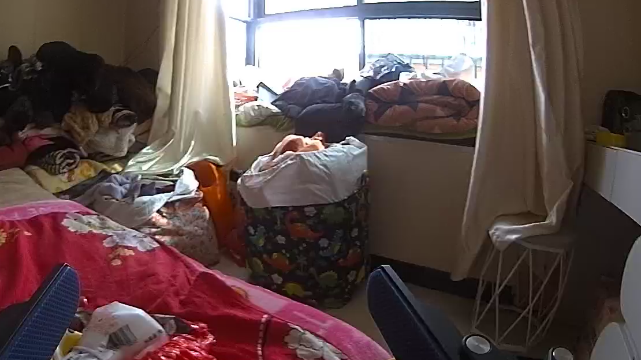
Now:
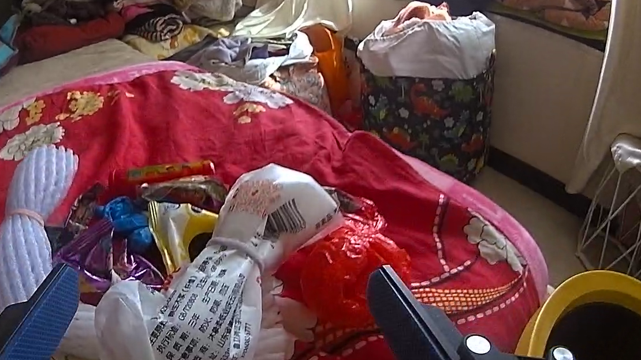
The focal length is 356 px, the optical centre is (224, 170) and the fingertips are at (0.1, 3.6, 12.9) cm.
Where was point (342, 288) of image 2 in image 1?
out of view
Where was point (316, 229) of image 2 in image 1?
[145, 343]
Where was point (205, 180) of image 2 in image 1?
[79, 310]
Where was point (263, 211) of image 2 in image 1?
[105, 331]
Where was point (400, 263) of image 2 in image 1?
out of view
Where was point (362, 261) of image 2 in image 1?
out of view
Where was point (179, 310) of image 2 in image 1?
out of view
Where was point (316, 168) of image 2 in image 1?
[165, 301]
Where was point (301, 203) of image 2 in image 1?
[133, 327]
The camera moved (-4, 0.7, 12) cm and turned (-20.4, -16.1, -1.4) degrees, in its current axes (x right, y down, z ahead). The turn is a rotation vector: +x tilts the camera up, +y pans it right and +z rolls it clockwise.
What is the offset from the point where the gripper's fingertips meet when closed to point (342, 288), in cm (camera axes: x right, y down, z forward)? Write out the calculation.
Same point in image 1: out of view, so can't triangulate
Depth: about 17.0 cm
Right of the camera: about 6.1 cm
Down from the camera: about 6.2 cm
From the fingertips = (right, down, depth) - fingertips = (6.1, 6.2, 17.0) - (0.1, 3.6, 12.9) = (6.0, 2.6, 4.1) cm
Between the fingers? no
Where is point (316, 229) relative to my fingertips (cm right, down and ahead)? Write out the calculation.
Same point in image 1: (145, 343)
Lens distortion: too large to triangulate
Depth: about 20.3 cm
Right of the camera: about 5.4 cm
Down from the camera: about 3.5 cm
From the fingertips = (right, down, depth) - fingertips = (5.4, 3.5, 20.3) - (0.1, 3.6, 12.9) = (5.3, -0.1, 7.4) cm
Between the fingers? no
